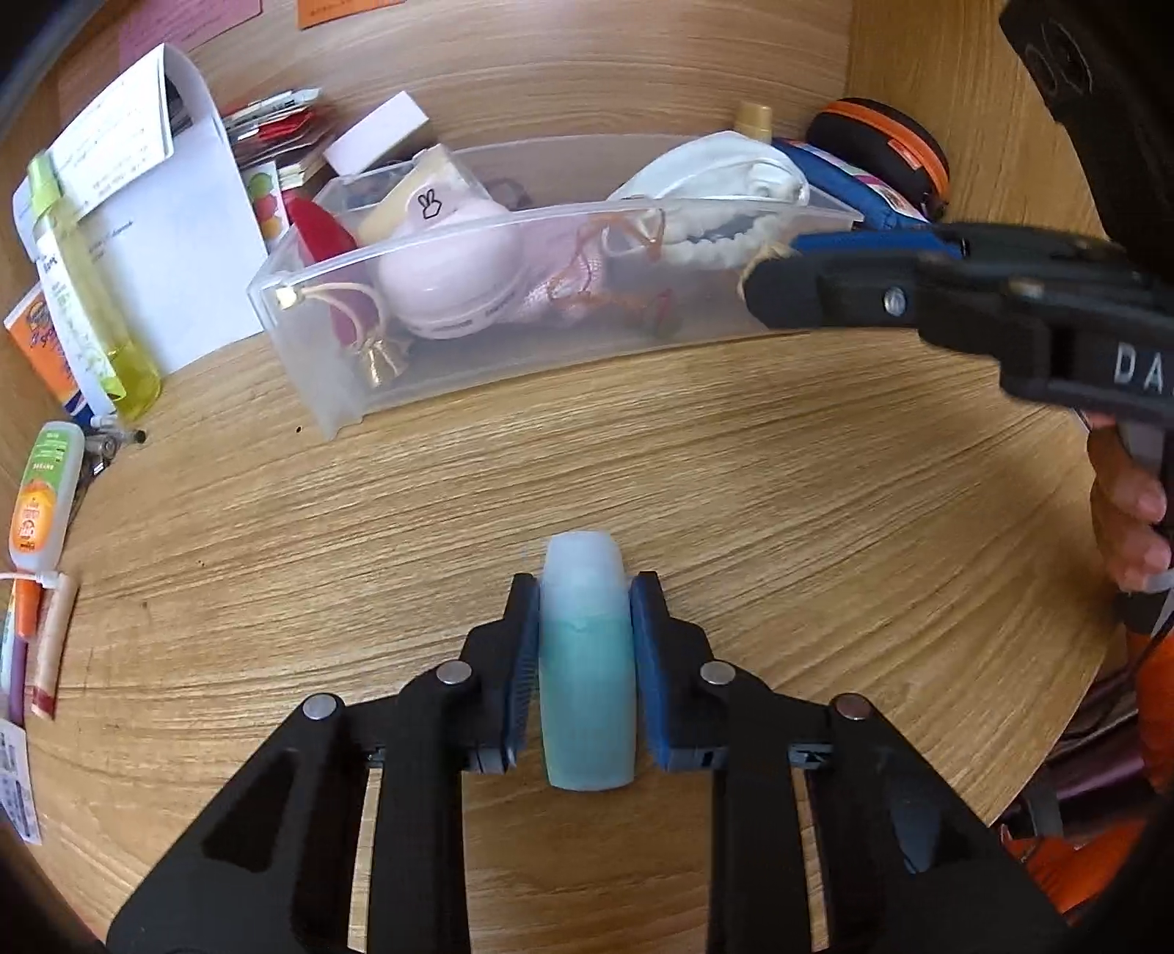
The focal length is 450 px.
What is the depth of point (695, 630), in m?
0.09
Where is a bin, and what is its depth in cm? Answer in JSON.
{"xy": [308, 352], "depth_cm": 13.4}
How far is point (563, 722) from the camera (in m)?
0.09
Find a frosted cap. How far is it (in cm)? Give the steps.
Pixel: (585, 575)
Edges: (541, 575), (623, 573)
Apparent size = sqrt((623 - 541)**2 + (575 - 573)**2) = 82 px
Physical size ~ 2.1 cm
Distance = focal length * physical size / apparent size = 450 * 2.1 / 82 = 11.5 cm
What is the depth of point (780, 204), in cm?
14.1
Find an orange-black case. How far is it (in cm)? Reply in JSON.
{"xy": [888, 147], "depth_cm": 23.1}
